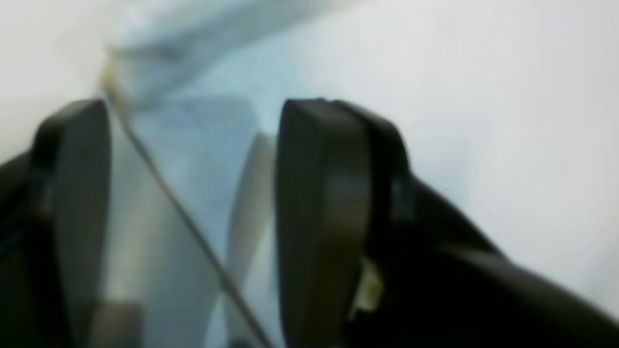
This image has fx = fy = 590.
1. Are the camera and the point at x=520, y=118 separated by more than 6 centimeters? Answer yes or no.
Yes.
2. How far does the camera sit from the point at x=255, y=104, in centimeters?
~12.7 centimeters.
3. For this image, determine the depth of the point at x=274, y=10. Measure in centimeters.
~12.8 centimeters.
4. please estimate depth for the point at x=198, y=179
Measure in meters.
~0.122 meters.
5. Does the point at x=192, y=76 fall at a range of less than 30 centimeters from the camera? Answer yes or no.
Yes.
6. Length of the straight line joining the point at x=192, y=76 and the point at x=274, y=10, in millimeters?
~23 millimeters.
